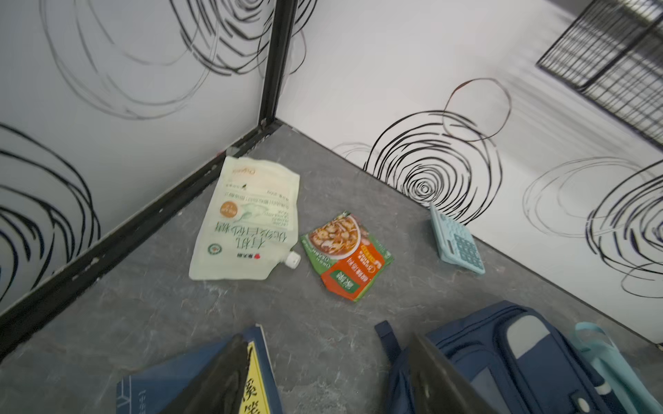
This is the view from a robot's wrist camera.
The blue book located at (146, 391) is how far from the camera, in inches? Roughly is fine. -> about 8 inches
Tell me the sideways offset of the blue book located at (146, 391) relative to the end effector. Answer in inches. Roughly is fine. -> left by 7 inches
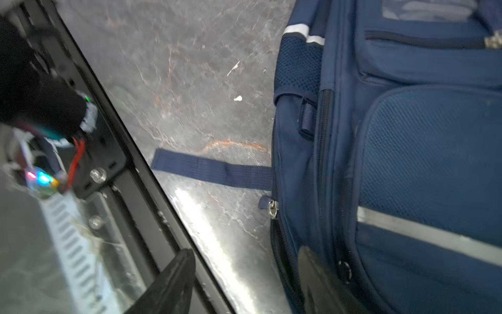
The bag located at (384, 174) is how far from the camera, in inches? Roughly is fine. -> about 5 inches
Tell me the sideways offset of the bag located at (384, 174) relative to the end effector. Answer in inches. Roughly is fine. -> right by 4 inches
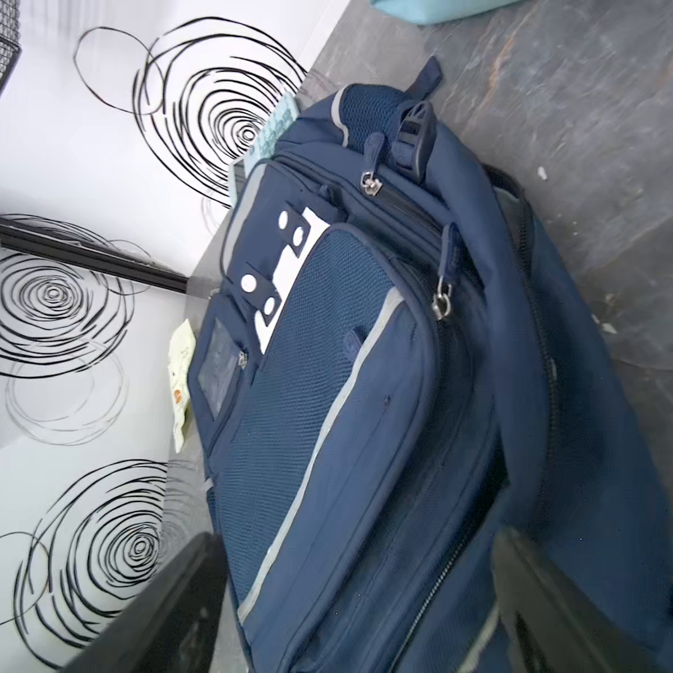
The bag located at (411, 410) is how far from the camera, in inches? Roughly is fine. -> about 6 inches
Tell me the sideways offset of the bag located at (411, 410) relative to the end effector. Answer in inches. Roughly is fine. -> right by 1 inch
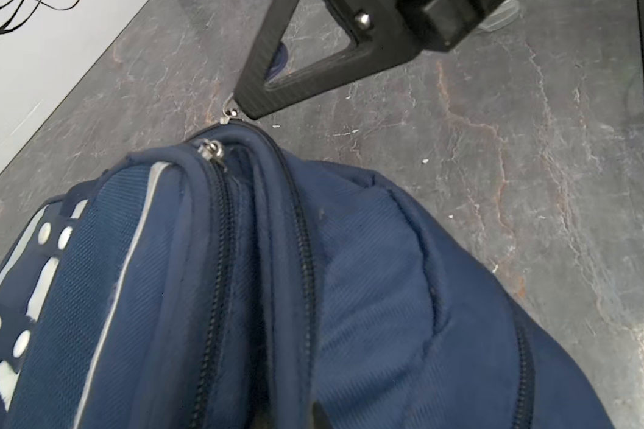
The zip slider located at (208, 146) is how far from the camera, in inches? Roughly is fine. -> about 5 inches
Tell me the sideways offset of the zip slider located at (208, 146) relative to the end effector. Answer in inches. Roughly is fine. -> left by 1 inch
